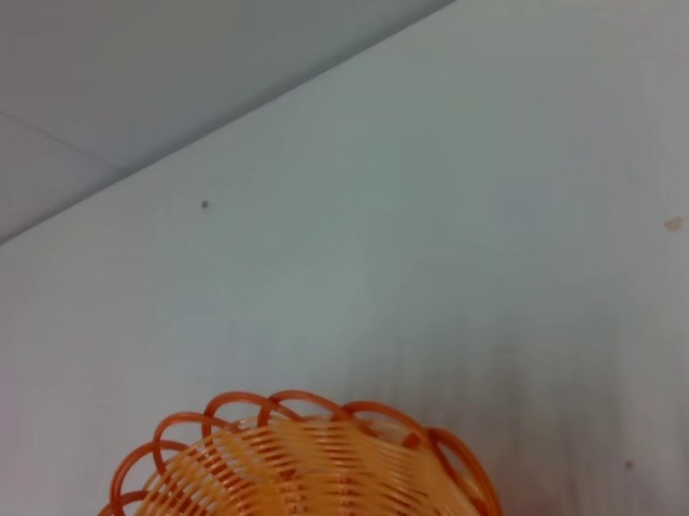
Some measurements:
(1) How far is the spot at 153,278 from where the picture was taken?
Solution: 45.9 cm
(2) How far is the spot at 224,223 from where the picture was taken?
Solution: 42.4 cm
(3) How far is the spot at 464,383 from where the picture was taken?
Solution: 26.6 cm
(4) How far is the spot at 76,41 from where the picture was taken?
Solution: 39.6 cm
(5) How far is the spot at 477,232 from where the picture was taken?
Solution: 28.8 cm
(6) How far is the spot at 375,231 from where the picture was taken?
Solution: 33.0 cm
